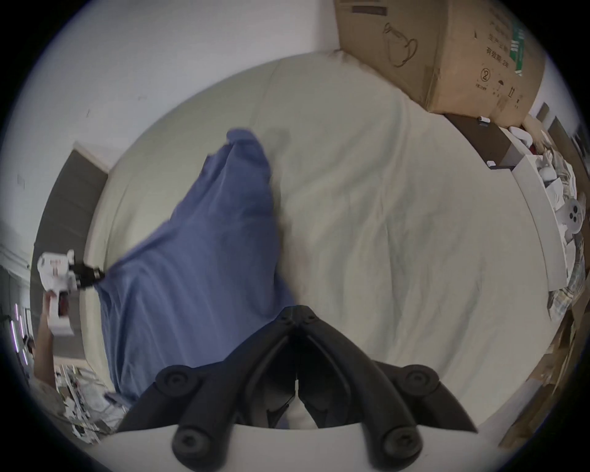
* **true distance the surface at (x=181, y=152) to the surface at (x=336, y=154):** 0.37 m
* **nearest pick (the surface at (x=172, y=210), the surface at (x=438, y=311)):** the surface at (x=438, y=311)
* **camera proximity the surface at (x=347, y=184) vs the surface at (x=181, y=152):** the surface at (x=347, y=184)
